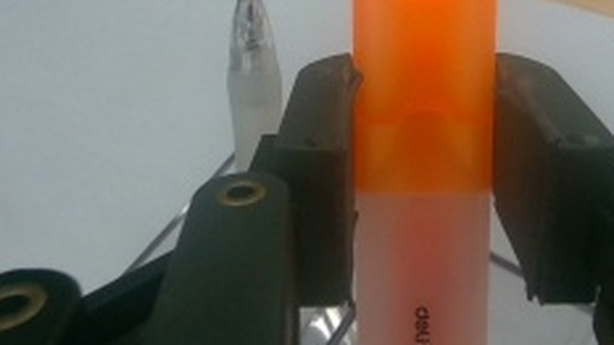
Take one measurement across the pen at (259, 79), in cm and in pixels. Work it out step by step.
Physical size: about 1.1 cm
Endpoints: (227, 79), (280, 79)
Size in pixels = 280 - 227 = 53 px
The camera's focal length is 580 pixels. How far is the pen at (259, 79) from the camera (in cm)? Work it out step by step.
Distance from the camera = focal length * physical size / size in pixels = 580 * 1.1 / 53 = 12.0 cm
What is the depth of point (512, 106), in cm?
8.9
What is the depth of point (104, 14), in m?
0.327
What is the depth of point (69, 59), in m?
0.307
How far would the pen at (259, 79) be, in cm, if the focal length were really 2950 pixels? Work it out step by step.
Distance from the camera = focal length * physical size / size in pixels = 2950 * 1.1 / 53 = 61.2 cm
